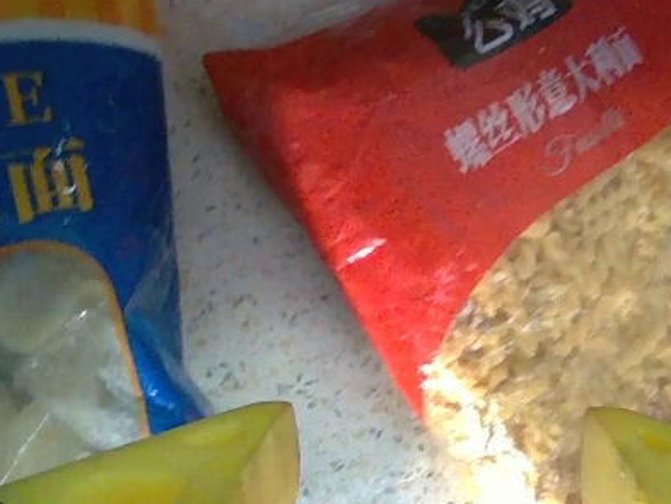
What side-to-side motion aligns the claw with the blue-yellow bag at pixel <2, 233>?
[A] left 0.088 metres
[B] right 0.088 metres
[A]
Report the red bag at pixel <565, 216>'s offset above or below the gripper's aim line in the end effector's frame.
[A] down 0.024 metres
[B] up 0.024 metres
[A]
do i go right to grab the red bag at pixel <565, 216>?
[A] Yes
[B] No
[A]
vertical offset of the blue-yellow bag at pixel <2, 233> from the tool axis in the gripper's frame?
Up 0.006 metres
